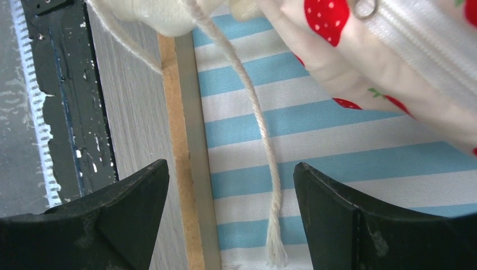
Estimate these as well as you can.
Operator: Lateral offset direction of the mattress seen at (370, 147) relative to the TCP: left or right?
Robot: right
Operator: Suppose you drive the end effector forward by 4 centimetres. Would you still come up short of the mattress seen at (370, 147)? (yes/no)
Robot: No
